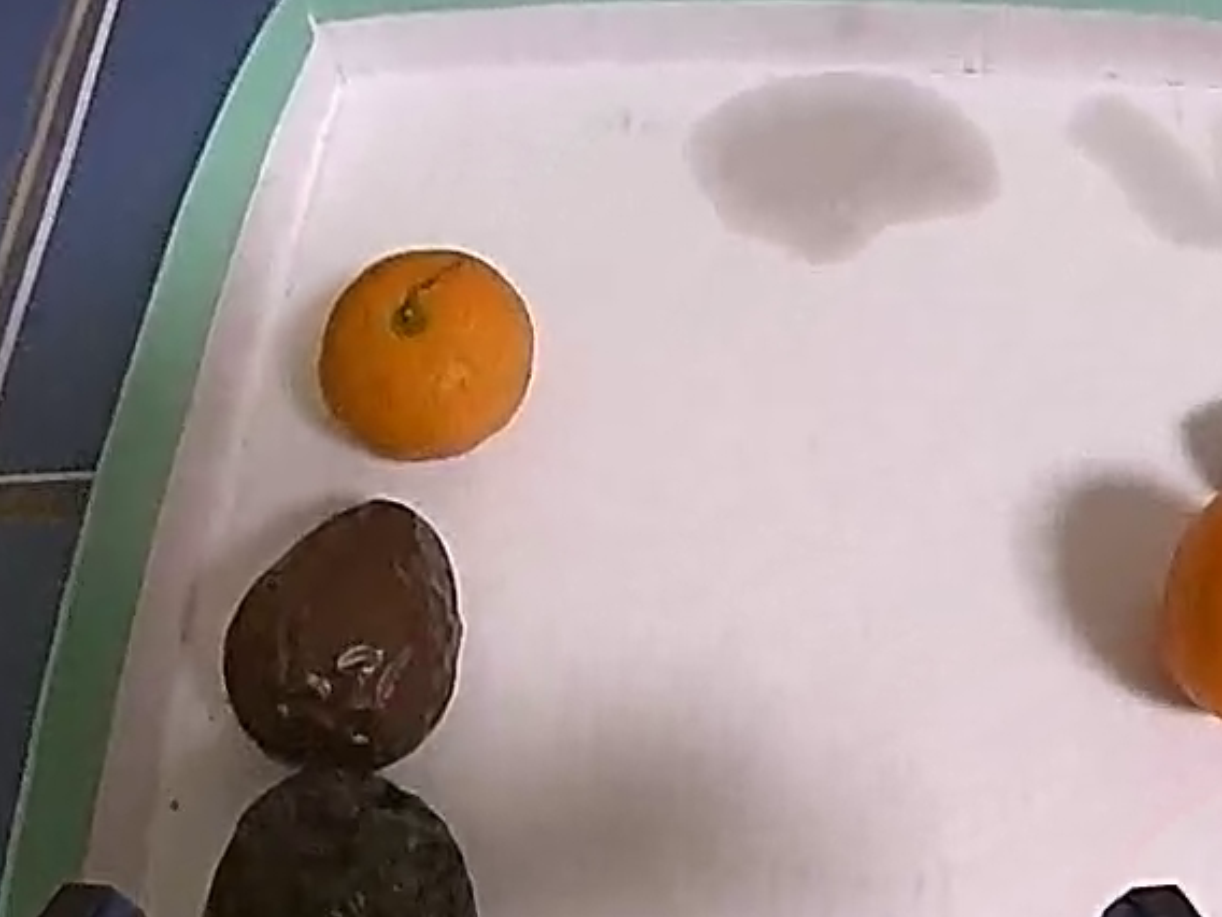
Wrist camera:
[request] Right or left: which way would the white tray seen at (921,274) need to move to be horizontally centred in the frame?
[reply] Left
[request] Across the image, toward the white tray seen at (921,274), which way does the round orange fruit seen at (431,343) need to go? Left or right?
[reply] Right
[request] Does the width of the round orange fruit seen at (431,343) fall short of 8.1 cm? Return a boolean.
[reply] True
